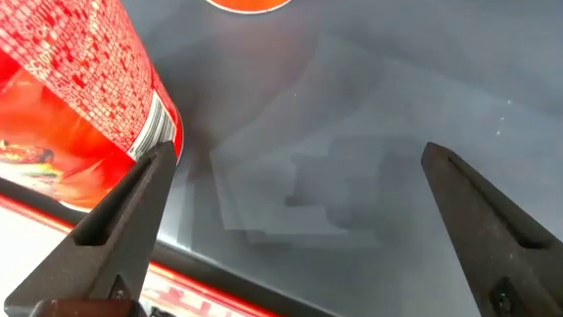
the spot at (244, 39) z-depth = 17.8 centimeters
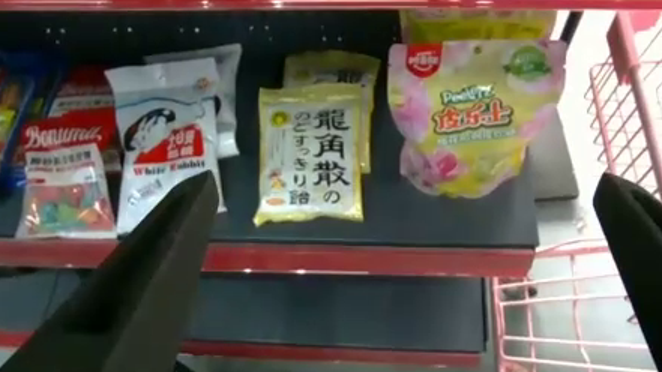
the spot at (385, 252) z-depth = 58.5 centimeters
